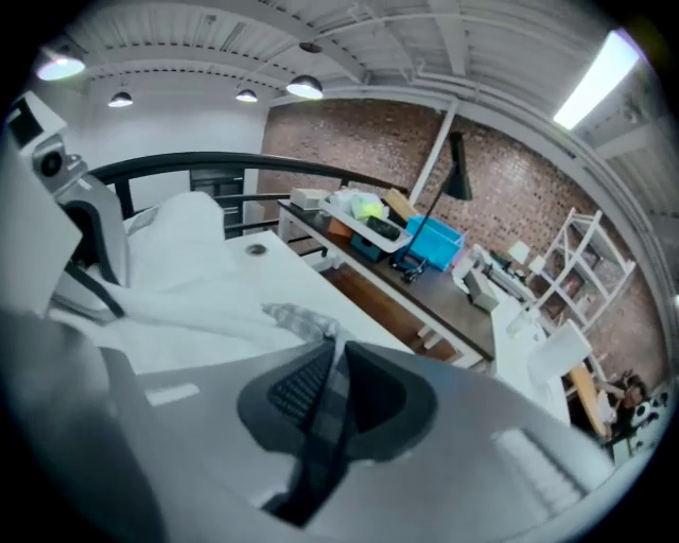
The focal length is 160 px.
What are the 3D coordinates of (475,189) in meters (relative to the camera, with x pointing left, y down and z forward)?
(-1.891, -1.055, 1.740)

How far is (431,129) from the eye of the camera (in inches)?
72.41

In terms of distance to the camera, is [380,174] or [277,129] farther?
[277,129]

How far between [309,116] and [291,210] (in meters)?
4.21

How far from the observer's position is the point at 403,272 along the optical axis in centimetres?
58.9

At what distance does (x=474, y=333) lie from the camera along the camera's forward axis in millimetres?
423

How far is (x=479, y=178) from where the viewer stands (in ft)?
5.47

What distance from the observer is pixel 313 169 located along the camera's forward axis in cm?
96.0

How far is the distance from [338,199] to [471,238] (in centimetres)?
234.5

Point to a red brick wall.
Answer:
[509,150]

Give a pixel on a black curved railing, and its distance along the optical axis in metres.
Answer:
(213, 162), 0.528 metres

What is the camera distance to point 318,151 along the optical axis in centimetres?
329.9

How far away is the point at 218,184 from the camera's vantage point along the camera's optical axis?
14.792 feet

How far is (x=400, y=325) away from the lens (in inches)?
54.91

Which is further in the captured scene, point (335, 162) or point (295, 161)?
point (335, 162)

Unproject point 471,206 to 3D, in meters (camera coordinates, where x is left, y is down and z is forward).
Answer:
(-1.861, -0.829, 1.848)

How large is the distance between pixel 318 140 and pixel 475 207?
3516 millimetres

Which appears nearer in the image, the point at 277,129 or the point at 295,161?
the point at 295,161

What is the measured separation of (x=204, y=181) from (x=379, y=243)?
6.58 m
